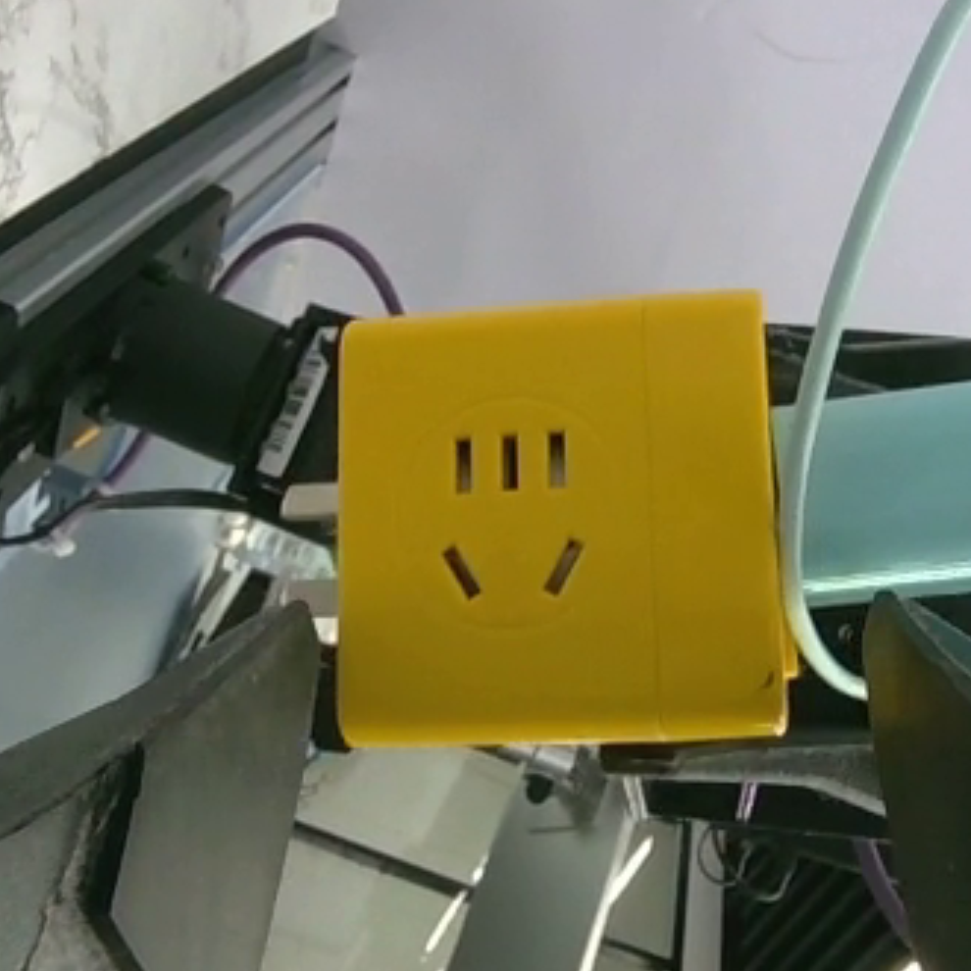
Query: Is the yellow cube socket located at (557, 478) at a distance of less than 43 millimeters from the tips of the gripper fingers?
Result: yes
